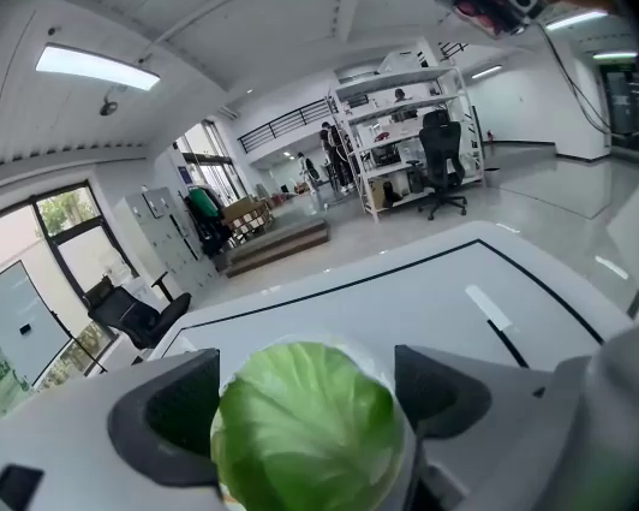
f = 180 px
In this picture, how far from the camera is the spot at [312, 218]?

around 345 cm

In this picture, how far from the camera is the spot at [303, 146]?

around 521 cm

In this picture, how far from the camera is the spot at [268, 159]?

around 537 cm

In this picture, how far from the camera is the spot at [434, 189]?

around 225 cm

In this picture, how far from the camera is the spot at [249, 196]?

around 339 cm

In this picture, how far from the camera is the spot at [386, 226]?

around 237 cm

